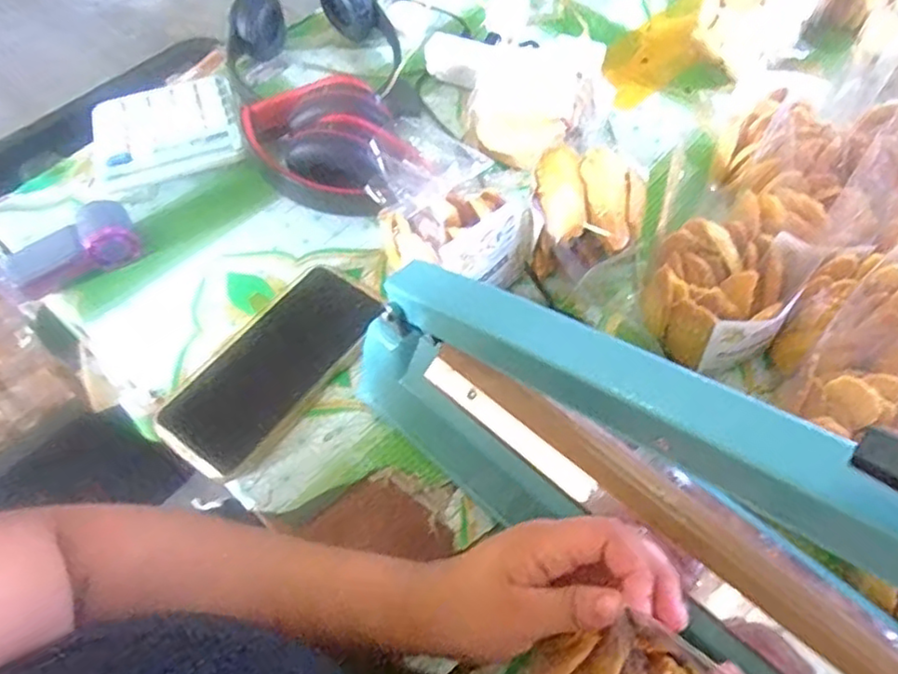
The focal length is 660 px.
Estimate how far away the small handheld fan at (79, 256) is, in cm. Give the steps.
Edges: (5, 285), (132, 222)
Actual size ≈ 11.2 cm
Size in pixels = √((132 − 5)² + (285 − 222)²) = 142 px
Distance from the camera = focal length × actual size / size in pixels = 660 × 11.2 / 142 = 52.1 cm
